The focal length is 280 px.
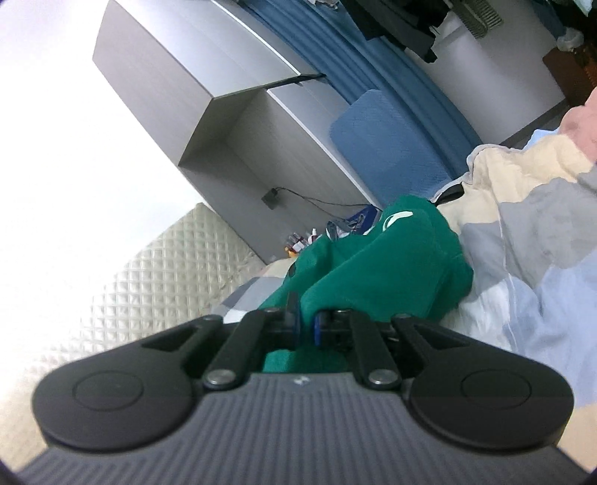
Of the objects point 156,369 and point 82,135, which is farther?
point 82,135

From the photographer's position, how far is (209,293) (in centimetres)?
109.1

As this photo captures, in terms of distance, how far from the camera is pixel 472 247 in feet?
1.285

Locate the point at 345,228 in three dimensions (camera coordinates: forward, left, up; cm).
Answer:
(142.6, -22.1, 2.9)

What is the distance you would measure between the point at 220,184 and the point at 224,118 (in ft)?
1.217

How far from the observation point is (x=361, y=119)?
124.5cm

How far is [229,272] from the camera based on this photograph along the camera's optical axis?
47.45 inches

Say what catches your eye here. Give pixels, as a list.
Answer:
- patchwork quilt (541,238)

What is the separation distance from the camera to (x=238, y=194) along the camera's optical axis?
1522mm

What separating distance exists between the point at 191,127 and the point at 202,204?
0.385 meters

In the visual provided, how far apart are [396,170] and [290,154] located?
1.899 feet

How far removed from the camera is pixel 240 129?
1.520m

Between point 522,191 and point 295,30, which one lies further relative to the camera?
point 295,30

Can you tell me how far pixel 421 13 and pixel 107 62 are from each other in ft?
5.653

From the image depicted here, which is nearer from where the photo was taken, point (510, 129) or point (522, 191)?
point (522, 191)

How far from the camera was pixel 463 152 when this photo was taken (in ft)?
5.628

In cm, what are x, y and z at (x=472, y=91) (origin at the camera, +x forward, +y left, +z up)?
(163.0, -130.9, 109.8)

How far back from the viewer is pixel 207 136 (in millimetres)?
1342
